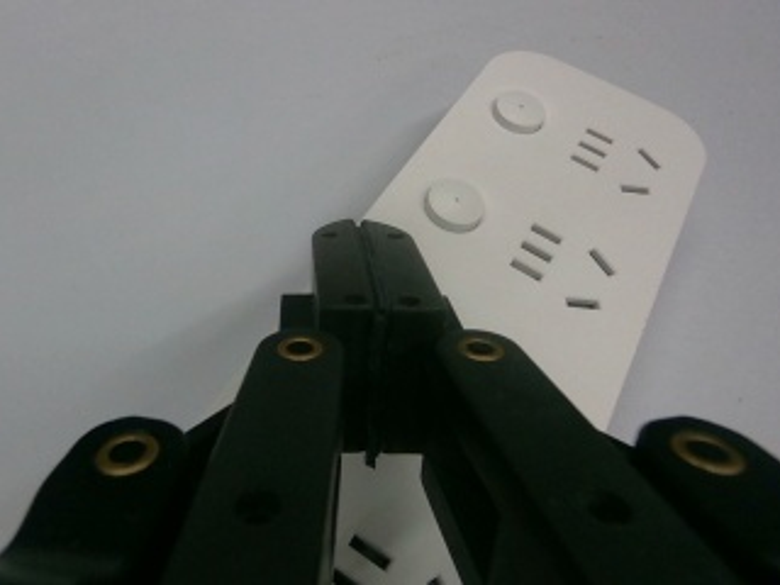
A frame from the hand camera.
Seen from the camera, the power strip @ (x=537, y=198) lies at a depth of 14 cm.
